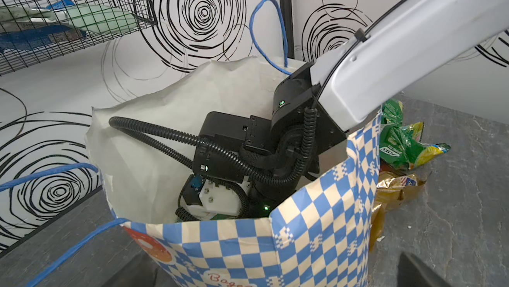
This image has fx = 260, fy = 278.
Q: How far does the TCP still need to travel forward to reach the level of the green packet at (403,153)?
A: 33.3 centimeters
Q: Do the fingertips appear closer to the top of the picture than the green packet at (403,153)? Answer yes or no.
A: no
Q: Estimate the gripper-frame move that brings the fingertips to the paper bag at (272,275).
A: left by 0.1 centimeters; down by 8.2 centimeters; forward by 5.1 centimeters
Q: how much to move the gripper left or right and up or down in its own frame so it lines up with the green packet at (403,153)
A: right by 24.0 centimeters; down by 18.2 centimeters
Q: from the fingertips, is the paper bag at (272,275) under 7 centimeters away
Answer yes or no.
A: no
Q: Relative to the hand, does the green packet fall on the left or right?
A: right
